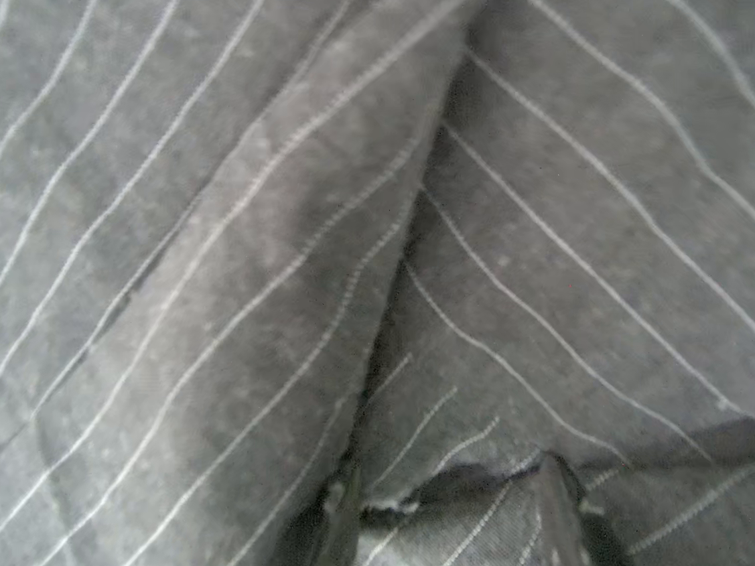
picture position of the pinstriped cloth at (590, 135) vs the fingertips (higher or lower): higher
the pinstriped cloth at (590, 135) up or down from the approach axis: up
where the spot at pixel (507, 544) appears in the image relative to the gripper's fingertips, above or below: below
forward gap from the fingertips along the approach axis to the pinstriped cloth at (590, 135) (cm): 1.7
